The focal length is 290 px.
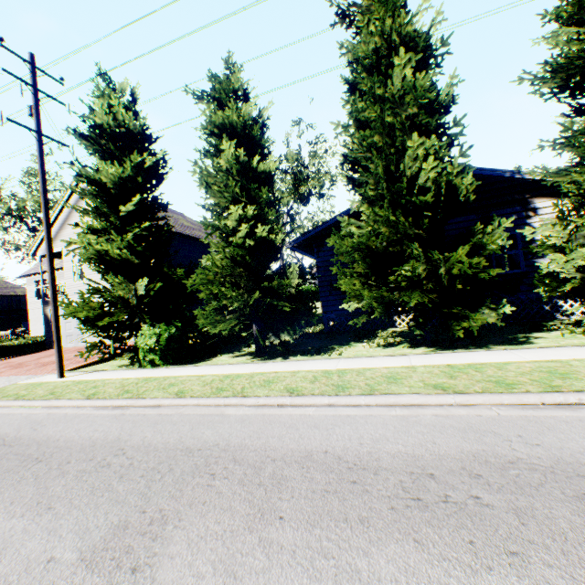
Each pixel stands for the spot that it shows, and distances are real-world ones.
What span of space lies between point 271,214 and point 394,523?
8641 mm

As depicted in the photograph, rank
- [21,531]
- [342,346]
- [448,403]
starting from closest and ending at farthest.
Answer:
[21,531]
[448,403]
[342,346]

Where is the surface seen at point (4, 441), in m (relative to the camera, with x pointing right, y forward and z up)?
(-5.12, 5.20, -2.64)

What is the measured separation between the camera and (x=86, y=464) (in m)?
3.94

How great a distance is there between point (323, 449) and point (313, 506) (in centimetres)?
102

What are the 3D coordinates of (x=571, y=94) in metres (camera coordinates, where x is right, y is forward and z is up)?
(7.85, 8.22, 5.56)

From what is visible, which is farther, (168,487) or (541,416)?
(541,416)

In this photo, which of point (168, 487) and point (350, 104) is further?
point (350, 104)

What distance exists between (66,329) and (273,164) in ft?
64.0

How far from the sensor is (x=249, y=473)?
329 cm

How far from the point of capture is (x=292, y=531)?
2.37 m

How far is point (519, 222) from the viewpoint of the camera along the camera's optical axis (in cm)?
1130

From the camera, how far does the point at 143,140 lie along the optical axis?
12258 mm

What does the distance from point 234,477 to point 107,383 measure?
721 cm

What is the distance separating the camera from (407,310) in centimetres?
900

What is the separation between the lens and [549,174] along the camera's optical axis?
837 centimetres

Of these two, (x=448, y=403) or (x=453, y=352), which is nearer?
(x=448, y=403)

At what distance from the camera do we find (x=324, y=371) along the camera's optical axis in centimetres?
699

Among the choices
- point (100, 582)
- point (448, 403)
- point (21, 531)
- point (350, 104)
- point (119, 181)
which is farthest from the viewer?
point (119, 181)

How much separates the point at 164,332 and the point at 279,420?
7.20 meters

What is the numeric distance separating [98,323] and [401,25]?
13.0 m

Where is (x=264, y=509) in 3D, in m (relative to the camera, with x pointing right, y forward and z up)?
(-0.25, 2.67, -1.98)

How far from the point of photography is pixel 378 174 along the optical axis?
796 centimetres
